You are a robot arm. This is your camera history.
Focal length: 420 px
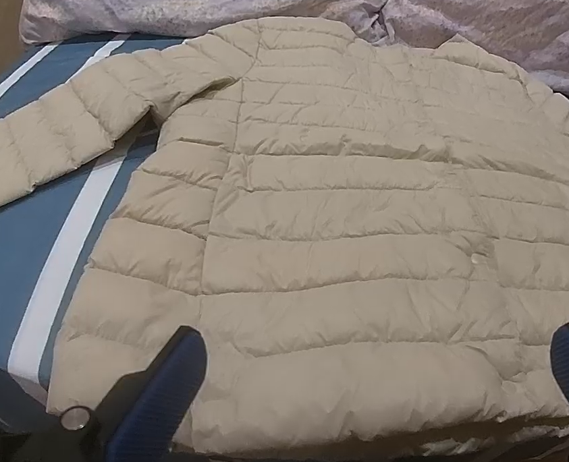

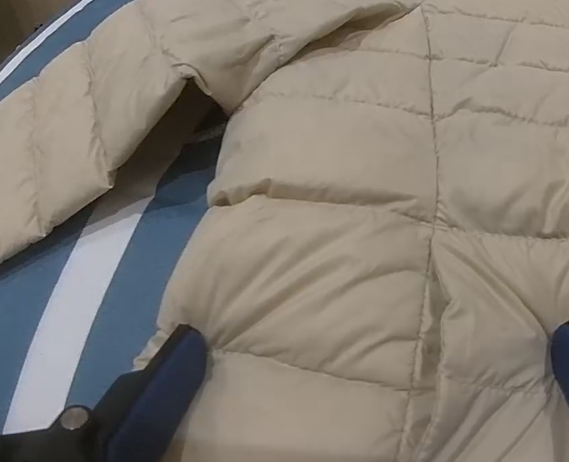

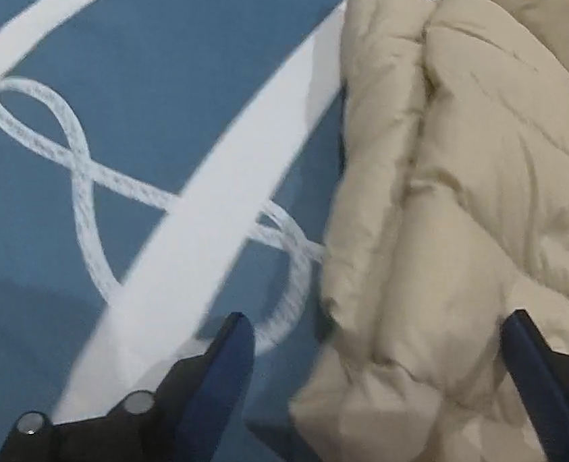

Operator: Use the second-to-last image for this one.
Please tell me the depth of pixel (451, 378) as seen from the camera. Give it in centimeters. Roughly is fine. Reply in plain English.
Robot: Roughly 9 cm.
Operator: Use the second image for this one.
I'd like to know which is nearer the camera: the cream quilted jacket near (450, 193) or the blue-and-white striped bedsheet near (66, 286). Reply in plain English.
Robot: The cream quilted jacket sits closer.
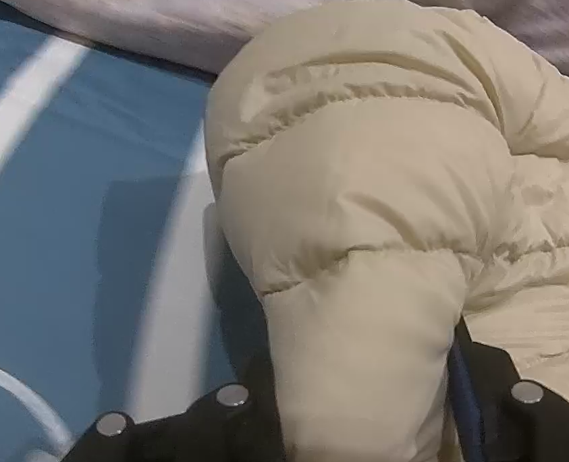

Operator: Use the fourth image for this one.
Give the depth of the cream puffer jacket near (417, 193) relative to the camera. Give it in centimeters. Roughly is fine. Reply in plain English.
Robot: I'd estimate 10 cm.
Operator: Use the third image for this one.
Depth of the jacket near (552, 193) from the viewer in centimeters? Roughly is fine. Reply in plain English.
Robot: Around 12 cm.
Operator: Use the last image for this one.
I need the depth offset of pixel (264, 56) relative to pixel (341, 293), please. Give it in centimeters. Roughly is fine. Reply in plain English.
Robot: Pixel (264, 56) sits 3 cm further back.
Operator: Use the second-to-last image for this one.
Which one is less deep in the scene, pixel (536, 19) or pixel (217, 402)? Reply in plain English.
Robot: Pixel (217, 402) is closest.
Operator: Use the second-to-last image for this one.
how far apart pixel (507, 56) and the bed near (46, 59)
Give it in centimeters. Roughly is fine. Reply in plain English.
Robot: Close to 20 cm.
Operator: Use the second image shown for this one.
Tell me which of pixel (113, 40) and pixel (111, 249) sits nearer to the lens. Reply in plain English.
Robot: That would be pixel (111, 249).
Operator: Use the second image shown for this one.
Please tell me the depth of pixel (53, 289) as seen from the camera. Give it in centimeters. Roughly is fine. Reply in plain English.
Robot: Close to 15 cm.
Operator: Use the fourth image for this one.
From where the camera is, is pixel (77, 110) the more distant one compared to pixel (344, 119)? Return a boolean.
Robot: True
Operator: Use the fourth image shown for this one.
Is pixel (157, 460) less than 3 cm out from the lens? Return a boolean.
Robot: False
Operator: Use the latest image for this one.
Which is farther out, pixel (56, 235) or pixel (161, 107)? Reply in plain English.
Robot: I'd go with pixel (161, 107).
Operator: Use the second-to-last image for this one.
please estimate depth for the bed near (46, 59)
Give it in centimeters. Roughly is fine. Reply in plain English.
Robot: I'd say 15 cm.
